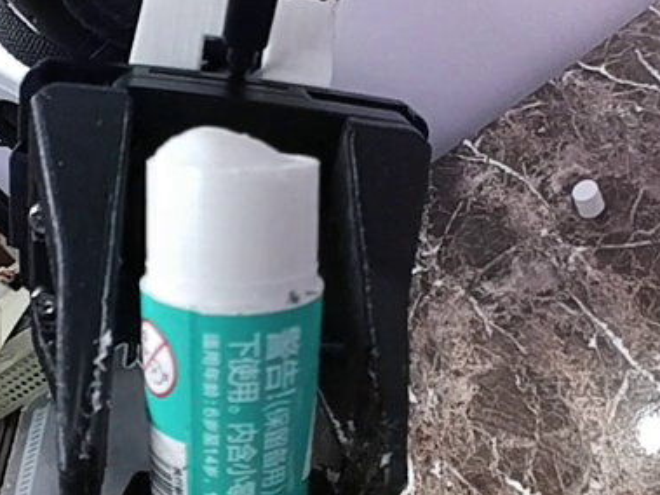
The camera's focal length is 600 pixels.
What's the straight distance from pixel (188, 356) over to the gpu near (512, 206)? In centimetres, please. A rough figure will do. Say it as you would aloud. not in view
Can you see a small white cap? yes
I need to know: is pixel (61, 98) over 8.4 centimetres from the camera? yes
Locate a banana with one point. no banana visible
